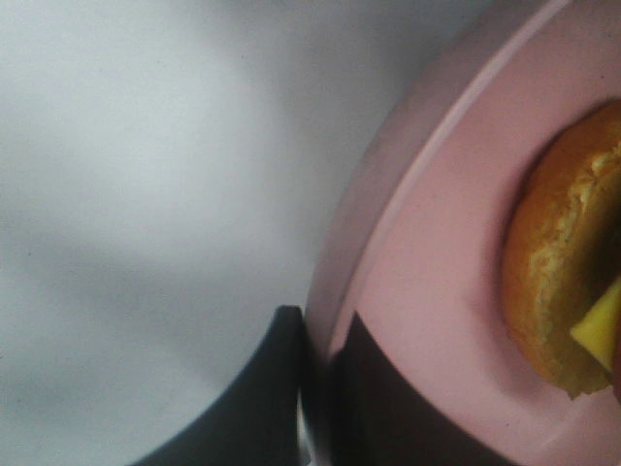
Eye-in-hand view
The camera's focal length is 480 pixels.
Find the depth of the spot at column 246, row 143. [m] 0.208
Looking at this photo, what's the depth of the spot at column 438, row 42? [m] 0.238
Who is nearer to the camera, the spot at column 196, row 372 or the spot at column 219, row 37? spot at column 219, row 37
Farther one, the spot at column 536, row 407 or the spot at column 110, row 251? spot at column 110, row 251
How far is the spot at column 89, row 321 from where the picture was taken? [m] 0.201
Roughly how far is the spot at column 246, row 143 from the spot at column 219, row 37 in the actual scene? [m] 0.043
